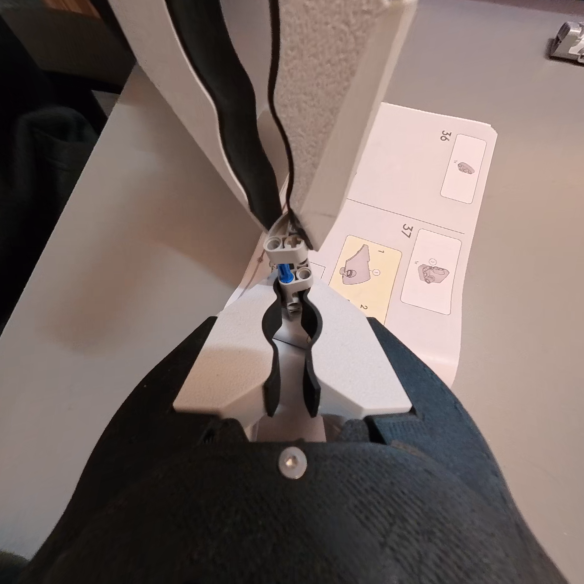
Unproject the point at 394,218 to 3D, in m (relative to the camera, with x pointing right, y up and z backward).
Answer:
(0.068, 0.049, -0.163)

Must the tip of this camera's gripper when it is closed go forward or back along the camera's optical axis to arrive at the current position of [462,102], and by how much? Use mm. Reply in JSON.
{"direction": "forward", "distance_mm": 32}

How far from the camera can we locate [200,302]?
155 millimetres

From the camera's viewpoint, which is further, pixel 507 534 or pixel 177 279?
pixel 177 279

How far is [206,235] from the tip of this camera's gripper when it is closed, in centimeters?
6.6

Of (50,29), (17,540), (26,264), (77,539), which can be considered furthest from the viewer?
(50,29)

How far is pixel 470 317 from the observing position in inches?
5.63

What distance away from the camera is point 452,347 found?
0.139 metres

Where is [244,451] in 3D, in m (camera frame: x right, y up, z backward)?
(-0.010, -0.033, -0.051)

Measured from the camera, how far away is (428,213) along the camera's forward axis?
0.532 feet

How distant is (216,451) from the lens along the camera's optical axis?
51 millimetres

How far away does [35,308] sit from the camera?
0.527ft

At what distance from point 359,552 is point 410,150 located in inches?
8.35

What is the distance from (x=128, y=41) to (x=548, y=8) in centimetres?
34.0

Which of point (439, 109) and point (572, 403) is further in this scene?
point (439, 109)

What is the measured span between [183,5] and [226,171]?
34 millimetres

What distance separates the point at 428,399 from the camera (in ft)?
0.215

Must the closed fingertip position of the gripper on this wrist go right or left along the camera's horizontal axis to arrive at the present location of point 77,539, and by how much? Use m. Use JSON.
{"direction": "left", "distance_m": 0.038}

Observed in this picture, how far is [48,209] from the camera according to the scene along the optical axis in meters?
0.190

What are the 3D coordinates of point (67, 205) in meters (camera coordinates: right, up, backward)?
(-0.166, 0.064, -0.181)

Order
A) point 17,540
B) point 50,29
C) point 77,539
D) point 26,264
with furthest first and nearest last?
point 50,29, point 26,264, point 17,540, point 77,539

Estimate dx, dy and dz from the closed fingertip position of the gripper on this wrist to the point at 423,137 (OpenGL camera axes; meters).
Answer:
(0.096, 0.098, -0.026)

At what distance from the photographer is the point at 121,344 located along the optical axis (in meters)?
0.151

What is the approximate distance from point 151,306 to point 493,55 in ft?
1.051

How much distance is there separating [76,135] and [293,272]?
0.958 feet

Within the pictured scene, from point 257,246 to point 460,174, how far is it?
0.483 feet

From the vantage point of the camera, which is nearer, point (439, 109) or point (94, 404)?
point (94, 404)
